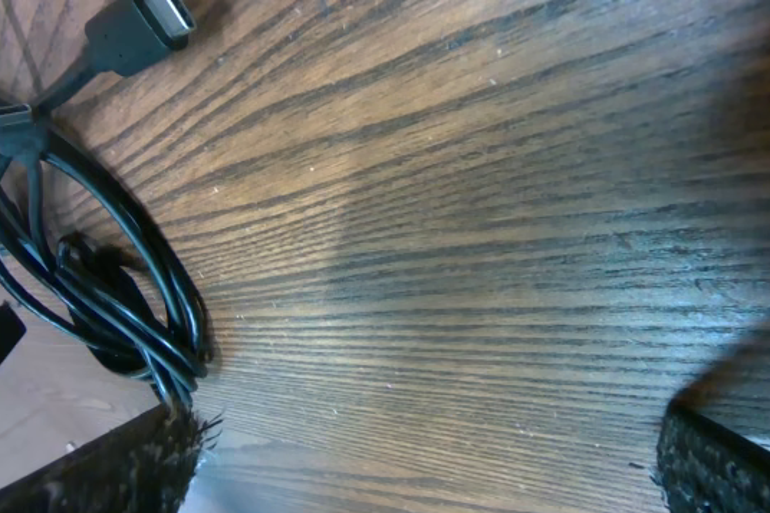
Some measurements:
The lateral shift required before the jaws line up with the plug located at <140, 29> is 0.06 m left.
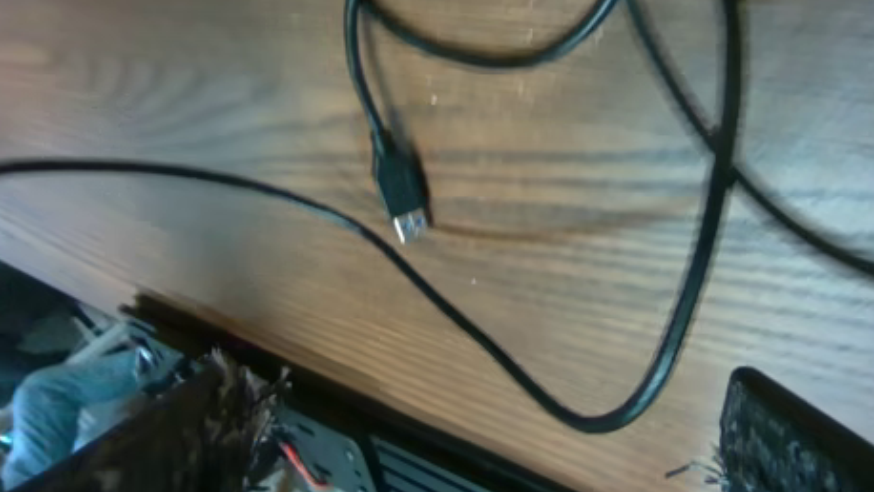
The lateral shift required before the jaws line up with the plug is 0.04 m left.
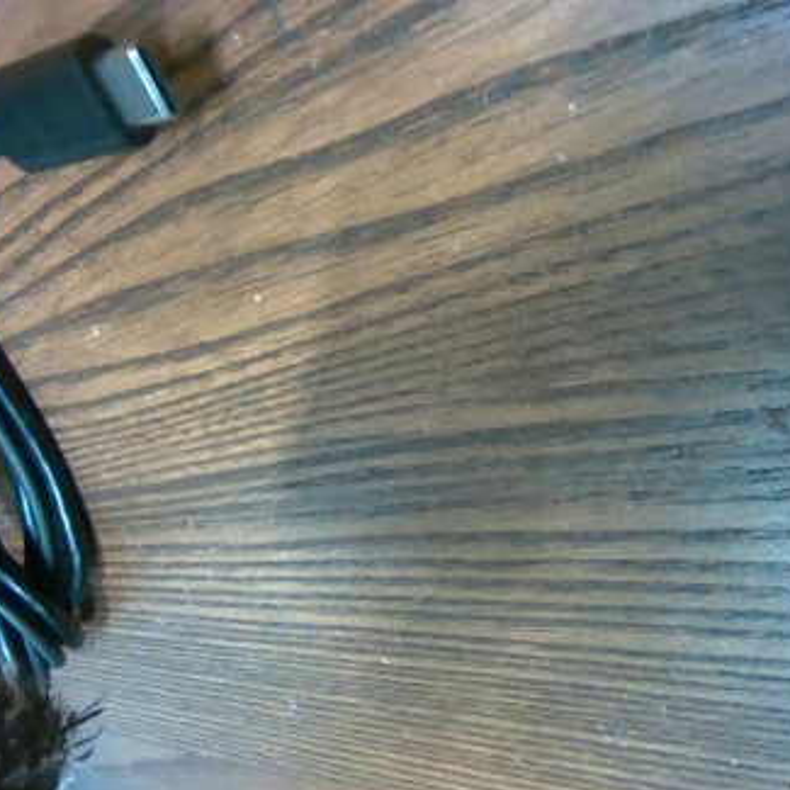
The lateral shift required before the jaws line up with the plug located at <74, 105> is 0.05 m left.
